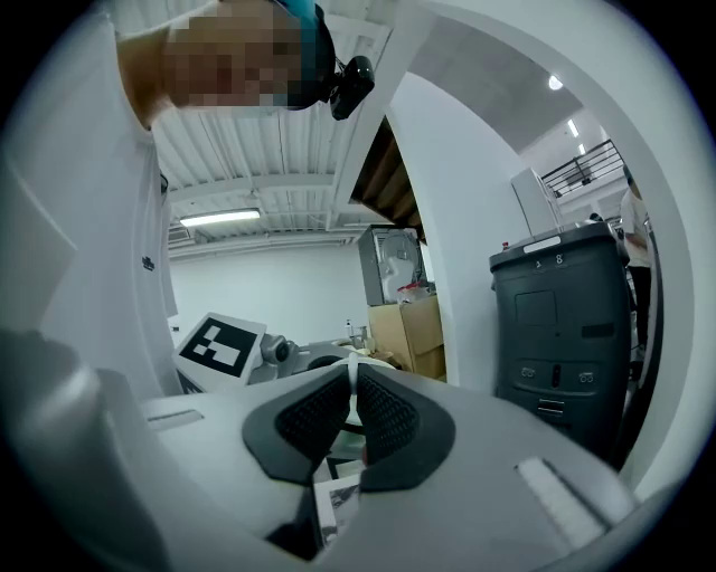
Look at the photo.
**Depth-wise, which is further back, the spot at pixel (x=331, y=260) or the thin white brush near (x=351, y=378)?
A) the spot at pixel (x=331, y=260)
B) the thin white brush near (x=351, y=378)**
A

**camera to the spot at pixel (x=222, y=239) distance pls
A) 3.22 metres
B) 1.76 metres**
A

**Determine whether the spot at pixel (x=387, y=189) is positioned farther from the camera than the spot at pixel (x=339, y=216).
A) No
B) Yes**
A

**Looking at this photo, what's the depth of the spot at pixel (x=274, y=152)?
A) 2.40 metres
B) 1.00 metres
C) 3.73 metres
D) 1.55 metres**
D

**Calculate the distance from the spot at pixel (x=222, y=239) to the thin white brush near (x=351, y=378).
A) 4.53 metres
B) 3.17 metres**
A

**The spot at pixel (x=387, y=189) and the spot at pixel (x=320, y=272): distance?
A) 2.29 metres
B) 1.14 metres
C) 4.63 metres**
A

